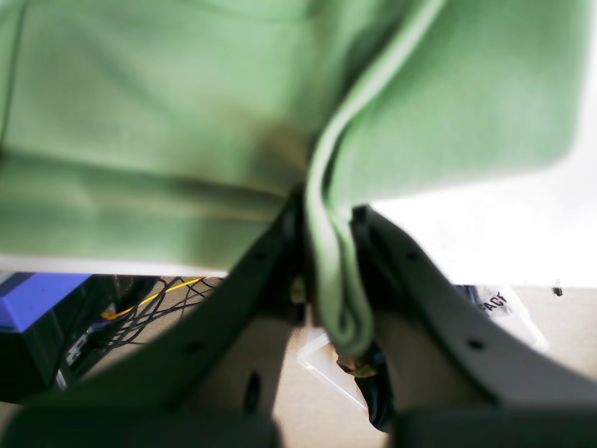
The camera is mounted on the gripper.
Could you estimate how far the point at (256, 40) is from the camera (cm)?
About 9.9 centimeters.

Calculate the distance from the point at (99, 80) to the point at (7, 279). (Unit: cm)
About 28.8 centimeters.

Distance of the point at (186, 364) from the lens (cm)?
About 5.6 centimeters.

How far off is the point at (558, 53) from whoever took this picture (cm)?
About 8.8 centimeters.

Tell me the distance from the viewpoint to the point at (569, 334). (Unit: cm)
About 91.0 centimeters.

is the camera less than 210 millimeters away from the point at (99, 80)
Yes.

